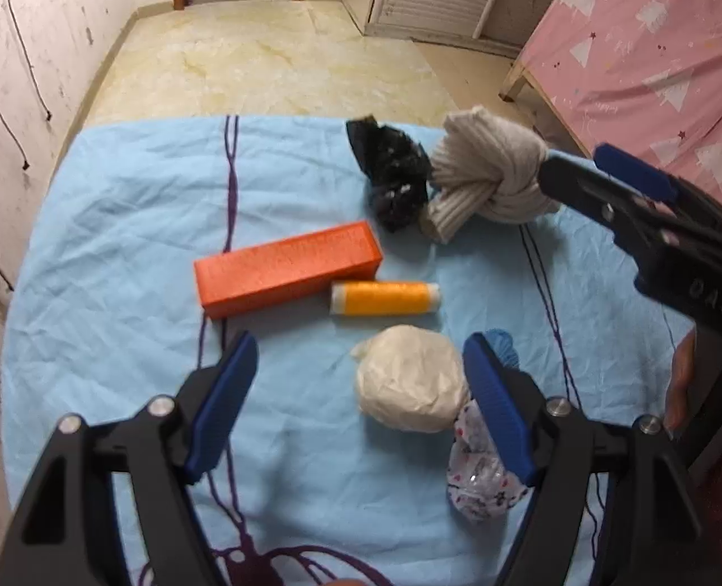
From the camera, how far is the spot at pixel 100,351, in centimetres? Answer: I'd estimate 14.1cm.
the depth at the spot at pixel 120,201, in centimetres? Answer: The spot at pixel 120,201 sits about 16.9cm away.
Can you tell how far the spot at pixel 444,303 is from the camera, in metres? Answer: The spot at pixel 444,303 sits about 0.194m away.
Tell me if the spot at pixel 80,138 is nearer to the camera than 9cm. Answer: Nope.
